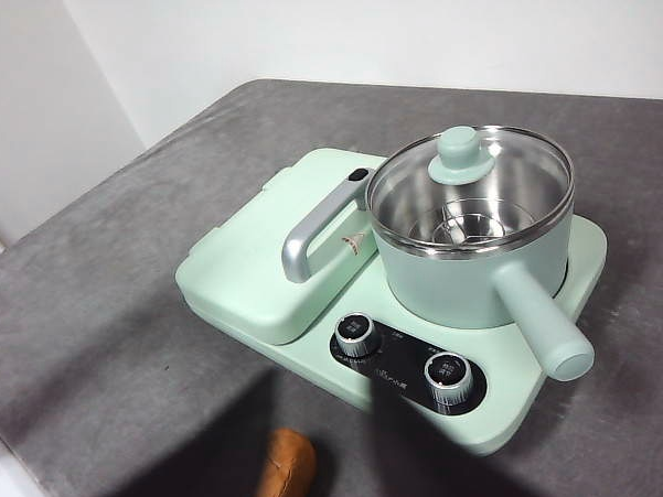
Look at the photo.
In the left-right direction, the lid near <468, 193> is displaced from the claw by 12.3 cm right.
Projected onto the approach axis, the distance from the fingertips to the lid near <468, 193> comes to 29.9 cm.
